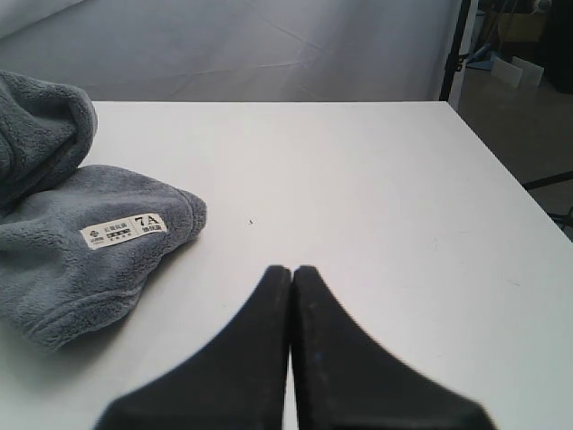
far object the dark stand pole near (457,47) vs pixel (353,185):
the dark stand pole near (457,47)
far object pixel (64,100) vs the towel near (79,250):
pixel (64,100)
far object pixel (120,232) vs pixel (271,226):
pixel (271,226)
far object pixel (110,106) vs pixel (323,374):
pixel (110,106)
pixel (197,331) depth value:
31.7cm
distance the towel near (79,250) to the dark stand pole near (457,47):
83.7cm
